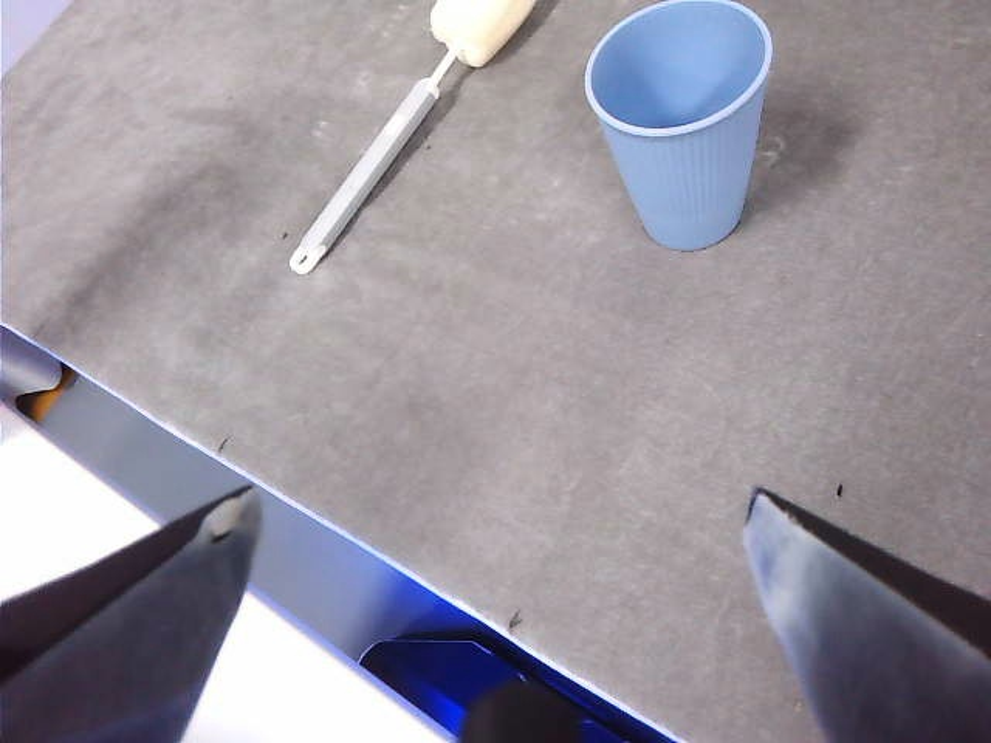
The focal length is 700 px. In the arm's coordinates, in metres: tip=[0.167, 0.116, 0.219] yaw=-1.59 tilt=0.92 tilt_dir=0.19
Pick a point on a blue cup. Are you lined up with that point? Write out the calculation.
Blue cup: pixel (675, 78)
Where the gripper would land if lowered straight down: (629, 658)
Gap right in the image ≈ 0.054 m
Gap up in the image ≈ 0.264 m
Image right, in the arm's axes = (cos(yaw), sin(yaw)) = (cos(-1.59), sin(-1.59)) = (-0.019, -1.000)
Image up, in the arm's axes = (-sin(yaw), cos(yaw)) = (1.000, -0.019)
Move = gap right · image right + gap up · image up = 0.054 · (-0.019, -1.000) + 0.264 · (1.000, -0.019) = (0.263, -0.059) m
New position = tip + move = (0.167, 0.116) + (0.263, -0.059) = (0.430, 0.057) m
Length of the move = √(0.263² + (-0.059)²) = 0.270 m
Lined up (within 0.02 m)? 0.270 ≥ 0.02, so no
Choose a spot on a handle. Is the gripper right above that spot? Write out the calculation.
Handle: pixel (315, 246)
Where the gripper would land if lowered straight down: (629, 658)
Gap right in the image ≈ -0.191 m
Gap up in the image ≈ 0.266 m
Image right, in the arm's axes = (cos(yaw), sin(yaw)) = (cos(-1.59), sin(-1.59)) = (-0.019, -1.000)
Image up, in the arm's axes = (-sin(yaw), cos(yaw)) = (1.000, -0.019)
Move = gap right · image right + gap up · image up = -0.191 · (-0.019, -1.000) + 0.266 · (1.000, -0.019) = (0.270, 0.186) m
New position = tip + move = (0.167, 0.116) + (0.270, 0.186) = (0.437, 0.302) m
Length of the move = √(0.270² + 0.186²) = 0.328 m
Lined up (within 0.02 m)? 0.328 ≥ 0.02, so no
